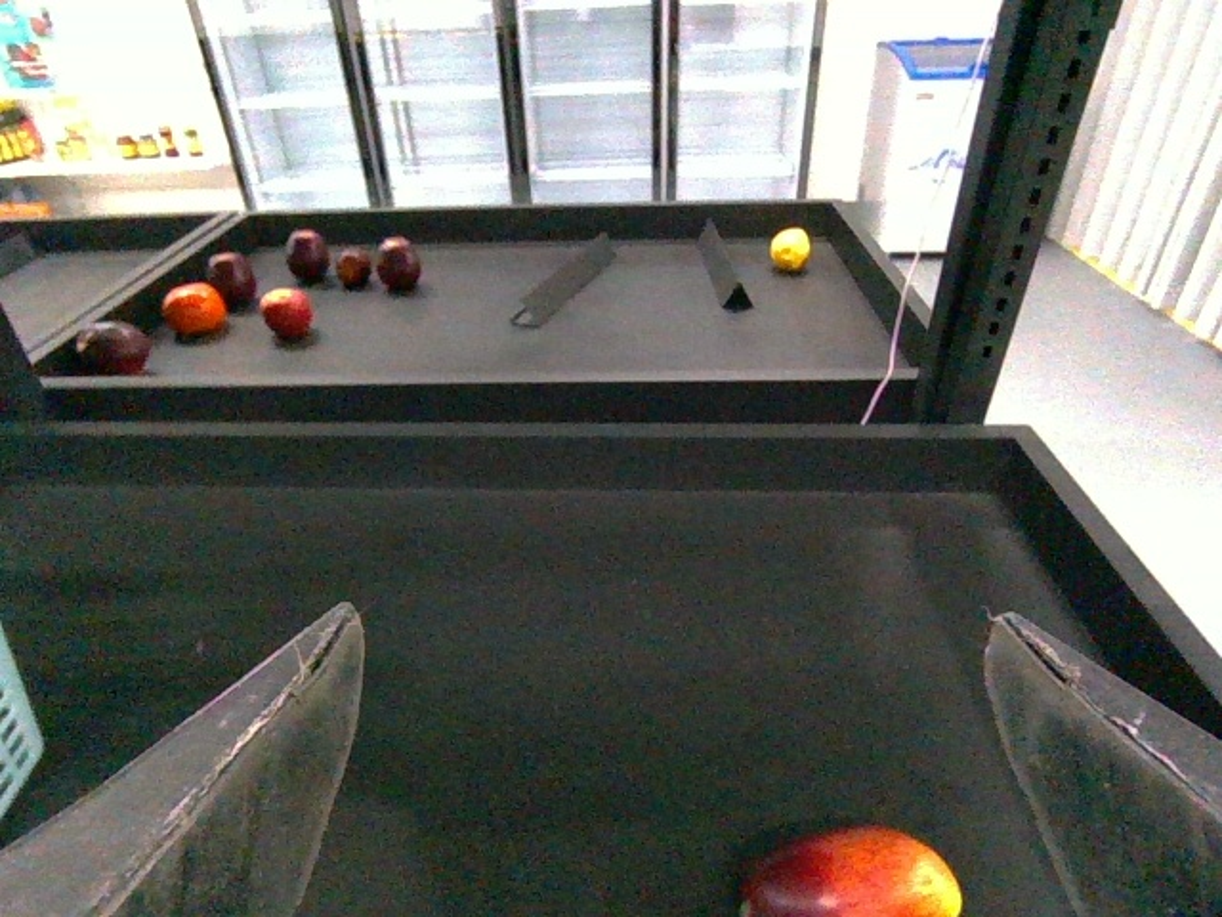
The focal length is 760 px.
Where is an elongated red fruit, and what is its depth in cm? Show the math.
Location: (854, 881)
Endpoints: (751, 871), (953, 871)
Size in the image = 953 - 751 = 202 px
True size ~ 11.0 cm
Depth = focal length * true size / size in the image = 760 * 11.0 / 202 = 41.4 cm
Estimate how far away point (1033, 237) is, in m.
0.689
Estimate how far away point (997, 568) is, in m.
0.702
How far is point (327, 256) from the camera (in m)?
1.361
